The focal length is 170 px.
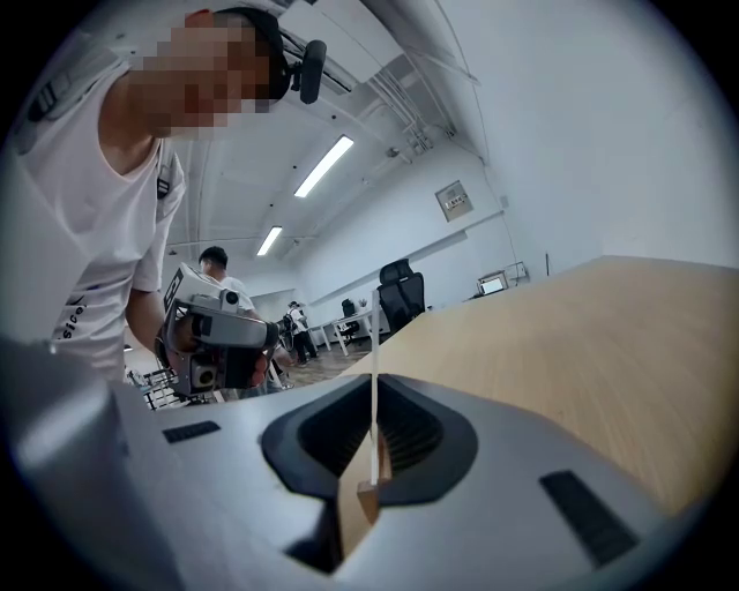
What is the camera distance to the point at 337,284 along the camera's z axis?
14.554ft

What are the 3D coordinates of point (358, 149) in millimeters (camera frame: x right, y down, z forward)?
(-255, -2321, 2376)

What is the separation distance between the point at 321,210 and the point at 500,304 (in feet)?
13.493

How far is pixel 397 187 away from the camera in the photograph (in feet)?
9.578

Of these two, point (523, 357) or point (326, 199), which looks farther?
point (326, 199)

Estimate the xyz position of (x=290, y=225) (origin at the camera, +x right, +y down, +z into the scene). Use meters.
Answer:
(-2.041, -1.605, 3.861)

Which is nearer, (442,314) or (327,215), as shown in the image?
(442,314)

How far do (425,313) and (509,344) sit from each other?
0.661 m

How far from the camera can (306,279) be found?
205.67 inches

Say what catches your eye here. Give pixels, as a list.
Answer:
- small wooden holder [367,500]

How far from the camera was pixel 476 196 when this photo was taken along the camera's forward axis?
2239 millimetres

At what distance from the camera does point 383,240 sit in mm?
3364

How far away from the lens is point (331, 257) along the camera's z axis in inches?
170.67

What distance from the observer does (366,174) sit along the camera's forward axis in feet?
9.623

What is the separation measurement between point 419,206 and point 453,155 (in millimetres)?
1025

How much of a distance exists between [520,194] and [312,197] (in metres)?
3.479

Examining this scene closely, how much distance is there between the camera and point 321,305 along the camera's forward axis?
516.5 cm

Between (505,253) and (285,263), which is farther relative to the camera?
(285,263)
